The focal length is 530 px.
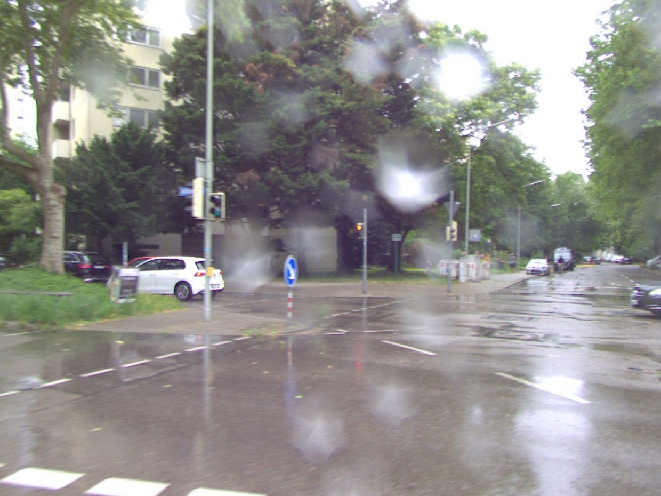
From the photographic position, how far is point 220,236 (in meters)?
40.0

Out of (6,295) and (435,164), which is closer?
(6,295)

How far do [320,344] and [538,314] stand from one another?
6.01m

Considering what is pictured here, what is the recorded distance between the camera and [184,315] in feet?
42.0

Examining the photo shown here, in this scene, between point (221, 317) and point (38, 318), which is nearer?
point (38, 318)

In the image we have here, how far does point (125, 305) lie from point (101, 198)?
56.0 feet

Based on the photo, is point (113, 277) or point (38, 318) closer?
point (38, 318)

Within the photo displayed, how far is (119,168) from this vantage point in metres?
28.1

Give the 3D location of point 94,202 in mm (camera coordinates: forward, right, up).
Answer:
(27062, -12399, 2268)

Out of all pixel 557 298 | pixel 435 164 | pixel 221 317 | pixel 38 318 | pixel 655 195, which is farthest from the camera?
pixel 655 195

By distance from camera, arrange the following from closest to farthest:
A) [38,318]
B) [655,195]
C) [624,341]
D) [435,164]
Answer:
1. [624,341]
2. [38,318]
3. [435,164]
4. [655,195]

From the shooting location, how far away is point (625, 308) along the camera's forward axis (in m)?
16.2

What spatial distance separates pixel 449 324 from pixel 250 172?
1534 centimetres

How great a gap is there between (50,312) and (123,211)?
1733cm

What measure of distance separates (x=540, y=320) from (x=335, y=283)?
552 inches

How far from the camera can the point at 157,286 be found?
17.5 metres

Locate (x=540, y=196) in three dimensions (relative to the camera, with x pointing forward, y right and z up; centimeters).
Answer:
(7388, 2833, 670)

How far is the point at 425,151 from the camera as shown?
30343 millimetres

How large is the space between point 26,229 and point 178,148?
14.3 meters

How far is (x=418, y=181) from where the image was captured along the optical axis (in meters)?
29.6

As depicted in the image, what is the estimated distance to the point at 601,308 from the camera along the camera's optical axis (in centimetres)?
1601

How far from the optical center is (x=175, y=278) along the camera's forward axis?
17356 millimetres

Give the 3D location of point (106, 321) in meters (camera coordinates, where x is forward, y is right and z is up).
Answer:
(11.60, -5.03, -1.60)
